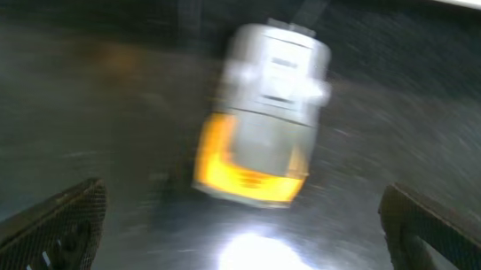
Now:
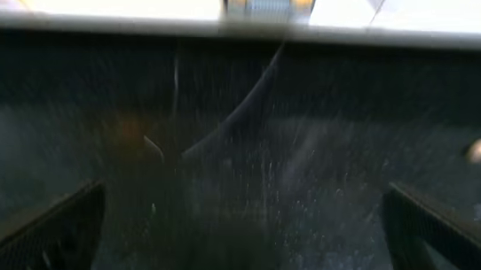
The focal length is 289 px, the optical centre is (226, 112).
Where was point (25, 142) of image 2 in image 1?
[12, 64]
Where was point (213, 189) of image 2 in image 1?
hidden
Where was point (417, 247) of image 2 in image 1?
on the gripper
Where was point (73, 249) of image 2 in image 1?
on the gripper
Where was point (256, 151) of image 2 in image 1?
hidden
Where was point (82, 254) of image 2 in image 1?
on the gripper
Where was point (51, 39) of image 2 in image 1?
out of view
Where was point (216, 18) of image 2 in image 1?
out of view
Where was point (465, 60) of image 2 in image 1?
out of view
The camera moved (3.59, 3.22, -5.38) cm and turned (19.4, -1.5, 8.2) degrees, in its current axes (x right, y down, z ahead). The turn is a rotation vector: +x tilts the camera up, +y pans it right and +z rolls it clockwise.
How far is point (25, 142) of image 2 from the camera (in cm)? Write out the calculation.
In image 1: (12, 64)
Lens distortion: small
Without the rotation = (12, 64) rotated by (-19.4, 1.5, -8.2) degrees = (22, 193)
Parallax in y = 193 − 142 = 51 px
Pixels from centre = 193 − 112 = 81 px
Depth = (focal length × move down − pixels from centre × move ahead) / parallax = (289 × 3.22 − 81 × (-5.38)) / 51 = (930.58 − (-435.78)) / 51 = 1366.36 / 51 = 26.8 cm
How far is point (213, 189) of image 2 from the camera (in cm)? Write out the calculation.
In image 1: hidden, so can't triangulate
Depth ≈ 25.0 cm
